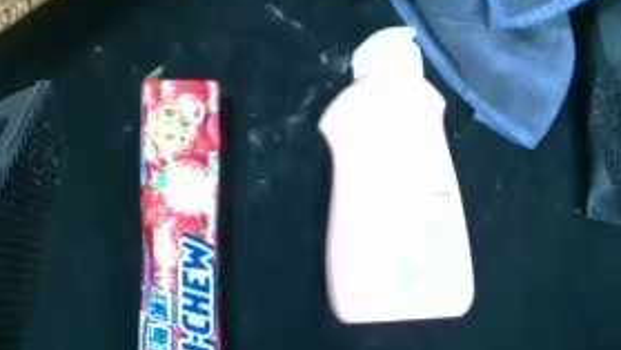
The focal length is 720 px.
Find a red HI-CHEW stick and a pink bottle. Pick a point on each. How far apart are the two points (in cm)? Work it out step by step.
Red HI-CHEW stick: pixel (181, 132), depth ≈ 27.4 cm
Pink bottle: pixel (399, 246), depth ≈ 26.2 cm
Offset in the image plane ≈ 9.1 cm
Depth offset = 27.4 - 26.2 = 1.2 cm
Distance = sqrt(offset in the image plane^2 + depth offset^2) = sqrt(9.1^2 + 1.2^2) = 9.2 cm
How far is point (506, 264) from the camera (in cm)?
29.8
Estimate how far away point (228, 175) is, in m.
0.290
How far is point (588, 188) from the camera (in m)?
0.313
